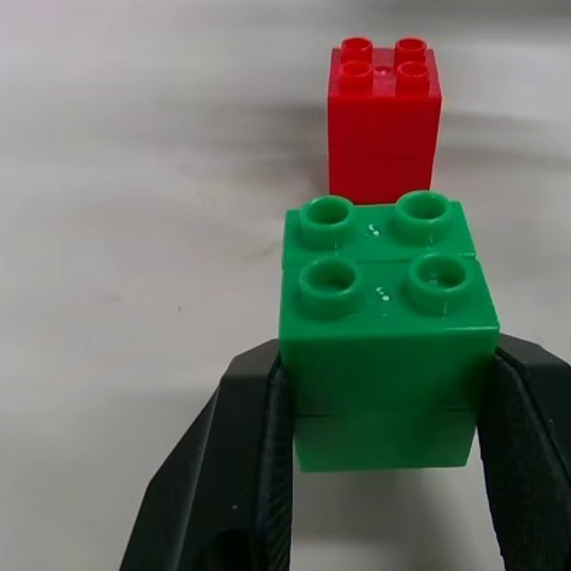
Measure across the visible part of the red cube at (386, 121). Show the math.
Actual size ≈ 3.2 cm
Opposite edges: (327, 121), (440, 121)
Apparent size = 440 − 327 = 113 px
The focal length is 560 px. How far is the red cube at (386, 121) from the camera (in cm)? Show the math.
Distance from the camera = focal length × actual size / apparent size = 560 × 3.2 / 113 = 15.9 cm
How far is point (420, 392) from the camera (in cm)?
8.8
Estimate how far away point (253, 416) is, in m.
0.070
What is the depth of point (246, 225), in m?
0.177
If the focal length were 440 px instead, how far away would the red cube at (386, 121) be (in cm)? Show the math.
Distance from the camera = focal length × actual size / apparent size = 440 × 3.2 / 113 = 12.5 cm
